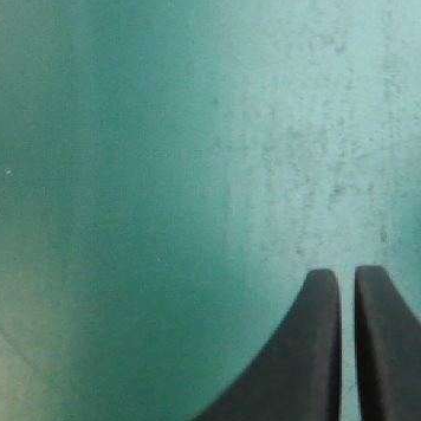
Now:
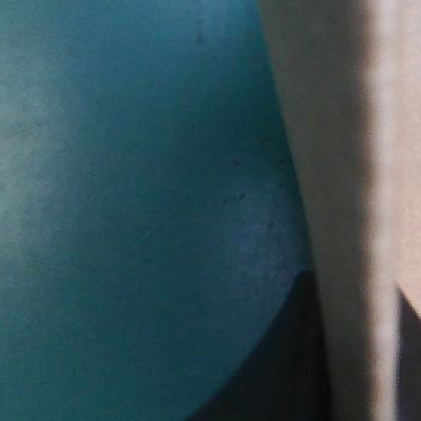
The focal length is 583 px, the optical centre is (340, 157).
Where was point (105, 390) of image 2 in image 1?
out of view
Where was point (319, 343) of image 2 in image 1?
on the gripper
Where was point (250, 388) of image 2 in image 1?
on the gripper
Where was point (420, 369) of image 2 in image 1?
on the gripper
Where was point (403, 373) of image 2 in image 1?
on the gripper
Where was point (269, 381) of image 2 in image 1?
on the gripper
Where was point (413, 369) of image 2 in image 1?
on the gripper
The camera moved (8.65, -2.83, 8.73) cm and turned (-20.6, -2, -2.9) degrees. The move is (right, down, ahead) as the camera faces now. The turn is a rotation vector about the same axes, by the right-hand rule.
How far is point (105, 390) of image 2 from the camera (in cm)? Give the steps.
Match in image 1: out of view, so can't triangulate
Depth by eye ≈ 22.8 cm
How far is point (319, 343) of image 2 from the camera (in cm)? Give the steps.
Match in image 1: it moves with the camera, so can't triangulate
Depth by eye ≈ 8.7 cm
